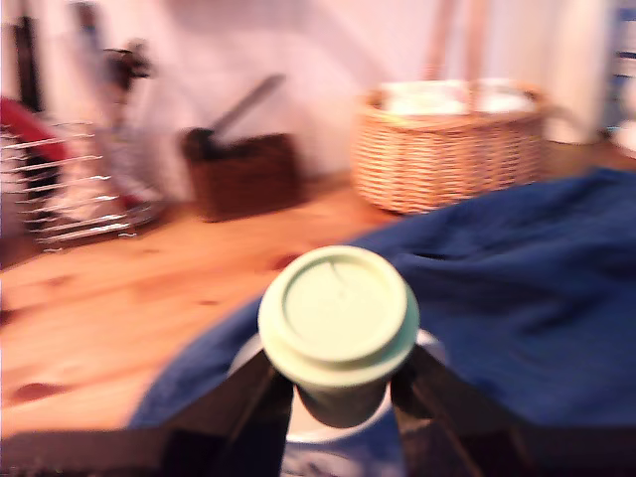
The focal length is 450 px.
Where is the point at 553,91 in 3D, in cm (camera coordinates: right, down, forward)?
(34.8, -22.7, 67.8)

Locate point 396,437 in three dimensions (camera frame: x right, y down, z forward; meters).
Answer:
(0.036, 0.093, 0.214)

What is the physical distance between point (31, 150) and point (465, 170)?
1.538 feet

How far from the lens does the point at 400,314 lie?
95 mm

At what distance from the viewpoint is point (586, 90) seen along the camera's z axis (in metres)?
0.647

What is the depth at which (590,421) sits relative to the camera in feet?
0.887

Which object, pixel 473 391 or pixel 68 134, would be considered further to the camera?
pixel 68 134

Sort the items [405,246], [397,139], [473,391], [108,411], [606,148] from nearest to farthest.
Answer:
[473,391], [108,411], [405,246], [397,139], [606,148]

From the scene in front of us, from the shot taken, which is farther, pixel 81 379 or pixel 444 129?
pixel 444 129

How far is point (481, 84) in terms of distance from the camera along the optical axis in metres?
0.511

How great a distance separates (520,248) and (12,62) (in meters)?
0.534

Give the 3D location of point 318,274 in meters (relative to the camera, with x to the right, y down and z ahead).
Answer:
(-0.001, 0.007, 0.103)

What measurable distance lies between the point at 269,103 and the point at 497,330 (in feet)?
1.370

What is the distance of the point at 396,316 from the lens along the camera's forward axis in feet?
0.309

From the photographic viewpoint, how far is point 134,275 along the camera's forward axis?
0.483 meters

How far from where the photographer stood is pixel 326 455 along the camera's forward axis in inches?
7.66

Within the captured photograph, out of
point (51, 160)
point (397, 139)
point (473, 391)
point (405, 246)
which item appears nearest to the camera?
point (473, 391)

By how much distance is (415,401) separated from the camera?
0.306 ft

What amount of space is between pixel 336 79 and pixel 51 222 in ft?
1.314

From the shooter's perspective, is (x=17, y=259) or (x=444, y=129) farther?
(x=17, y=259)

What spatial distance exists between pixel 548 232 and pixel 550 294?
0.079 metres

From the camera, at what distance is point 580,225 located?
0.393m

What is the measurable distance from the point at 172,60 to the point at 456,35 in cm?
37.9
